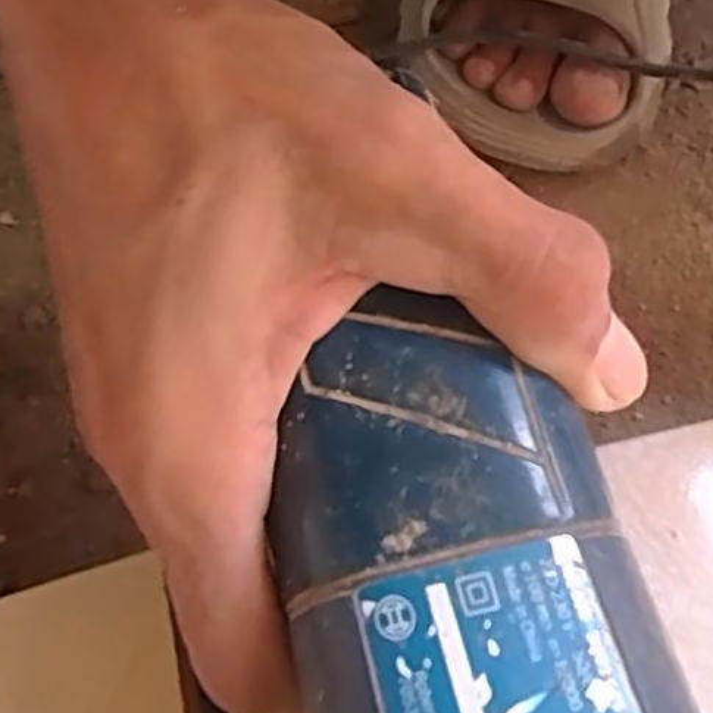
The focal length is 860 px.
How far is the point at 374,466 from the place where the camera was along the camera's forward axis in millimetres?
148

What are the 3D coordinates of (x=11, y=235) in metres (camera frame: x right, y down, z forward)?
(-0.148, -0.051, 0.351)

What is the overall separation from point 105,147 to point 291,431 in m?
0.06

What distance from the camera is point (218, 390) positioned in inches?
5.75

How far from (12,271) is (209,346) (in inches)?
9.05

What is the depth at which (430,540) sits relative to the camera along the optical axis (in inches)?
5.66

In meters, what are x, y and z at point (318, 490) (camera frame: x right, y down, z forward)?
(-0.007, 0.022, 0.151)

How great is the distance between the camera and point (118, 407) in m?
0.15

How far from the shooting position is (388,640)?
14.0 cm

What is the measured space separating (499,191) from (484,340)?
0.090ft

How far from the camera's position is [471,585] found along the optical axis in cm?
14.2

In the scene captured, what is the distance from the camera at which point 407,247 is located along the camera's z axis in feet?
0.48

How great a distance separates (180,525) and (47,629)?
3.69 inches

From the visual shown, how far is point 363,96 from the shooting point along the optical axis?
143mm

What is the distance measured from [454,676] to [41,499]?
0.21m

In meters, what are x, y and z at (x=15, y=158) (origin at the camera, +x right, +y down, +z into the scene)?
(-0.161, -0.093, 0.382)

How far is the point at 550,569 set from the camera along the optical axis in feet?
0.47

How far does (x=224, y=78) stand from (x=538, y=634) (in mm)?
102
